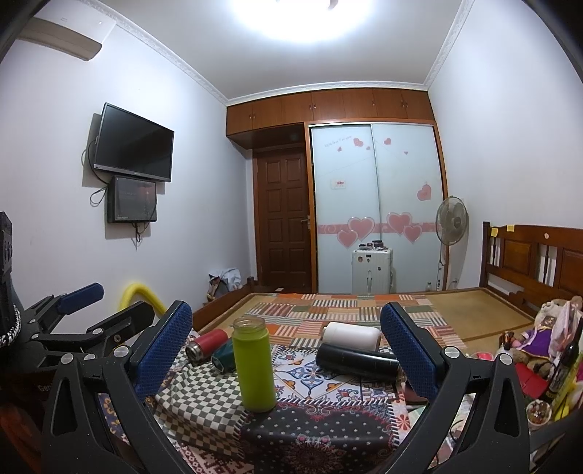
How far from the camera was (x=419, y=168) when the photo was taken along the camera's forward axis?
6.671ft

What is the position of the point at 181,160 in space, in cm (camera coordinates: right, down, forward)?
(-92.3, -72.1, 176.3)

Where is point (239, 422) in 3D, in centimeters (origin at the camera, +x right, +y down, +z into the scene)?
(-7.7, 30.7, 28.7)

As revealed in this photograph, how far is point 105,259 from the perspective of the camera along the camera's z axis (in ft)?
3.429

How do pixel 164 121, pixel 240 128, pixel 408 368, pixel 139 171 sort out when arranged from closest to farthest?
pixel 408 368, pixel 139 171, pixel 164 121, pixel 240 128

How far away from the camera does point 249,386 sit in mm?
315

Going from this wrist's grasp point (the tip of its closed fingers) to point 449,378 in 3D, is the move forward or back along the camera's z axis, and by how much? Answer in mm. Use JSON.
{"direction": "back", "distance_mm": 76}

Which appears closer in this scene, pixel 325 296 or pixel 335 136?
pixel 325 296

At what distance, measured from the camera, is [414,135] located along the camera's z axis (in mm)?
2003

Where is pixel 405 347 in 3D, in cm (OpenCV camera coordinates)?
(5.7, 5.0, 8.7)

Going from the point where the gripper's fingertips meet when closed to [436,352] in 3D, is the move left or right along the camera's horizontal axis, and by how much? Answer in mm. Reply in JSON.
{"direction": "right", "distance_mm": 62}

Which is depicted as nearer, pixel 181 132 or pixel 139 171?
pixel 139 171

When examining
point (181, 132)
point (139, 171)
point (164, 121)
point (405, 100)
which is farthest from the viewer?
point (405, 100)

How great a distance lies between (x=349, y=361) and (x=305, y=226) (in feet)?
8.738

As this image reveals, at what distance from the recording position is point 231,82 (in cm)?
202.7

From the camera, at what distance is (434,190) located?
200.6cm

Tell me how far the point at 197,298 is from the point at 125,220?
1.097 metres

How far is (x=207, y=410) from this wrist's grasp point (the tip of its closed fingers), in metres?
0.354

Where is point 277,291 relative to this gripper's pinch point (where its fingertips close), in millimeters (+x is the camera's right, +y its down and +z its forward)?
(-101, 641, 2900)

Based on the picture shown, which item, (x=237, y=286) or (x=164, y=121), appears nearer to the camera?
(x=164, y=121)

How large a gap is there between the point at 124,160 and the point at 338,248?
2118mm

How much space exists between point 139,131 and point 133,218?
60.3 centimetres

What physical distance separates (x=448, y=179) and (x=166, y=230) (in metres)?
2.777

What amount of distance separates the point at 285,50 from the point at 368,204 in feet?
5.845

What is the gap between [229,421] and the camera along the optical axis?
28.7 cm

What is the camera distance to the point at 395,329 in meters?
0.098

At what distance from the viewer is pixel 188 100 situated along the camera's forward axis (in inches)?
68.70
